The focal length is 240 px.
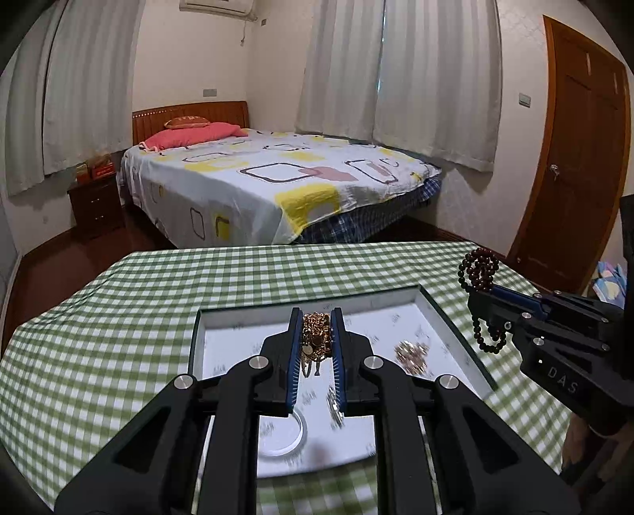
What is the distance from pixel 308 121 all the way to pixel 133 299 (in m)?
2.072

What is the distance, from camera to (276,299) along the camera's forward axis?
38.2 centimetres

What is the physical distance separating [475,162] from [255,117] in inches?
90.24

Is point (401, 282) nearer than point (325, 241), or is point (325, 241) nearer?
point (401, 282)

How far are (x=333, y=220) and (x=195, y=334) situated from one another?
516mm

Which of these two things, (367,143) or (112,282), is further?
(367,143)

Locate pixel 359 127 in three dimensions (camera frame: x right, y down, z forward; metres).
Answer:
(0.326, -0.984, 1.676)

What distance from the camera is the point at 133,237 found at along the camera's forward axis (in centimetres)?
144.7

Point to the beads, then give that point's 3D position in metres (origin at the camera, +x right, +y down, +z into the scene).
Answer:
[478, 269], at (0.115, 0.010, 0.147)

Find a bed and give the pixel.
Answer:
(277, 178)

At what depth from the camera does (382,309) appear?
0.358m

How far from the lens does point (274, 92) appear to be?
213.2cm

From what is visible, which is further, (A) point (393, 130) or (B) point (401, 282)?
(A) point (393, 130)

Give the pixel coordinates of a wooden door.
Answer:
(575, 159)

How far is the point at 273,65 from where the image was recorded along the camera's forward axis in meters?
1.984

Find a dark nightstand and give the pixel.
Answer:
(95, 206)

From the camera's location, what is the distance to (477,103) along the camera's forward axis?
1.077 m

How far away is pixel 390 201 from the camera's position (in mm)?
997

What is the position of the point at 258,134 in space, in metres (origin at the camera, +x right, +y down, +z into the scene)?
(-0.576, -1.184, 2.136)

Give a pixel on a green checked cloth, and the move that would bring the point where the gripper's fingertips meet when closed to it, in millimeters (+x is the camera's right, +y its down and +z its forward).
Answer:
(119, 317), offset (-317, 65, 157)

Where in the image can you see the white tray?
(448, 329)

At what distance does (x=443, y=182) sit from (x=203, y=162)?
153.6cm

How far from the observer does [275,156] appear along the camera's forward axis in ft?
3.338
